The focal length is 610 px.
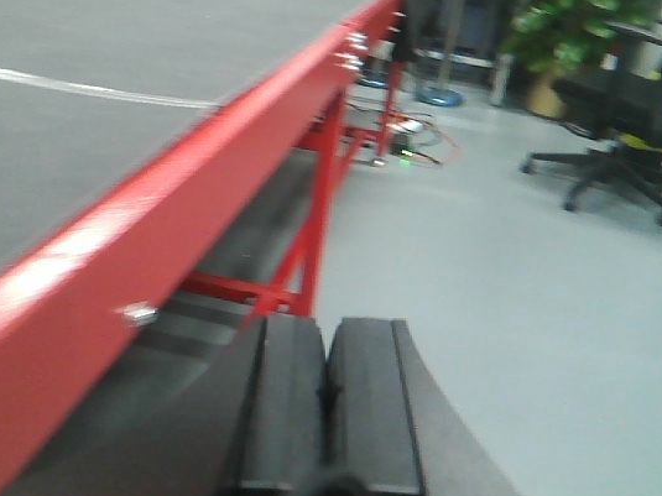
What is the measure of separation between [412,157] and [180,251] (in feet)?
8.433

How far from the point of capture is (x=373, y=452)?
8.2cm

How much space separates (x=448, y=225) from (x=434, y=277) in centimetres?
41.7

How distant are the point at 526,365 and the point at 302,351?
5.304 ft

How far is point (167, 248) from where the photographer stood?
45.0 cm

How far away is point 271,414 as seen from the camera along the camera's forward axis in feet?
0.298

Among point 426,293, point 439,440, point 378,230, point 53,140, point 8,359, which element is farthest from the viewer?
point 378,230

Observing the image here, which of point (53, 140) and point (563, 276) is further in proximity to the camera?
point (563, 276)

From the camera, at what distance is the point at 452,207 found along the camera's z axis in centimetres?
250.0

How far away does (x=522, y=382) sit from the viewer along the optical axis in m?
1.544

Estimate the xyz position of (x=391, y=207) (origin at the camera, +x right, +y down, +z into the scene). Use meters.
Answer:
(0.242, -0.164, 2.426)

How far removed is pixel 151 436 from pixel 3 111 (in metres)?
0.554

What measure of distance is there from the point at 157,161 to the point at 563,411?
4.234ft

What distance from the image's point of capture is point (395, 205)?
8.016 ft

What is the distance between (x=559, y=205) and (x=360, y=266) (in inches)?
44.11

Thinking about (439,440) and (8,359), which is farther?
(8,359)

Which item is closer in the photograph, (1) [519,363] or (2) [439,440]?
(2) [439,440]

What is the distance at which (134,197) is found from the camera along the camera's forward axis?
16.23 inches

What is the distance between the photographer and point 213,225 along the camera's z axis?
22.22 inches

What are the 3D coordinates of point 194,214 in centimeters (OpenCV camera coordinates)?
(-11.2, -2.8, 49.8)

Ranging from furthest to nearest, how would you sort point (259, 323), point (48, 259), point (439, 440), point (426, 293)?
point (426, 293) → point (48, 259) → point (259, 323) → point (439, 440)

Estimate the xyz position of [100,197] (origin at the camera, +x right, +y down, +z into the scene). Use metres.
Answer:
(-0.152, -0.034, 0.399)

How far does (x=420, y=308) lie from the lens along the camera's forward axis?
71.17 inches
